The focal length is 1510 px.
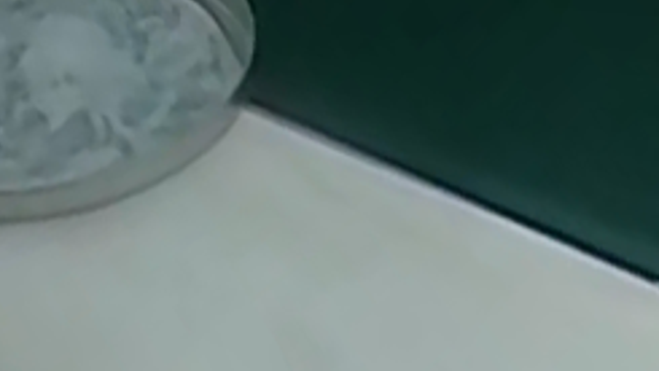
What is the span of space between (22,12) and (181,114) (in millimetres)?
86

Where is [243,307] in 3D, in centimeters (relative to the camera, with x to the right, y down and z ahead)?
(-2.2, 3.2, 39.1)

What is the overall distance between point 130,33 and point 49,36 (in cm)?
2.6

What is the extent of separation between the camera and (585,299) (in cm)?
39.3

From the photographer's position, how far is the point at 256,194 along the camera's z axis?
42.4 cm

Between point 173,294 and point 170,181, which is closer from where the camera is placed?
point 173,294

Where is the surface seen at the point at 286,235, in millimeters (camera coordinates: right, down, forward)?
(-12, 13, 408)

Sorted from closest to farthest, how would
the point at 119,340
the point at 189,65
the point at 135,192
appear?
1. the point at 119,340
2. the point at 135,192
3. the point at 189,65

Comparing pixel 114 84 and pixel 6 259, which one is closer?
pixel 6 259

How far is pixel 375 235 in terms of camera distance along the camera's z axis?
1.336ft

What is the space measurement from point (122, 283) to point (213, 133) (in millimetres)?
68

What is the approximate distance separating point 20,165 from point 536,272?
155 millimetres

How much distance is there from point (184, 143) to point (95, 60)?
51 millimetres

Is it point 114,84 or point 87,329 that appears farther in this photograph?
point 114,84

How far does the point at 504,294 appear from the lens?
1.297ft

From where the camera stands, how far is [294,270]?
15.75 inches

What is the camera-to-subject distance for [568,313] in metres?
0.389

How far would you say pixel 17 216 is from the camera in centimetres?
42.6

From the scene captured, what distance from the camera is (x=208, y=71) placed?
47.9 centimetres

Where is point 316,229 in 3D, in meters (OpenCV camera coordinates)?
(-0.004, 0.012, 0.410)

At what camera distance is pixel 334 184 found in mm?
426

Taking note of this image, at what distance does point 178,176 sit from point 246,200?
0.026m

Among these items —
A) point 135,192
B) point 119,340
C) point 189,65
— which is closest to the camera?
point 119,340
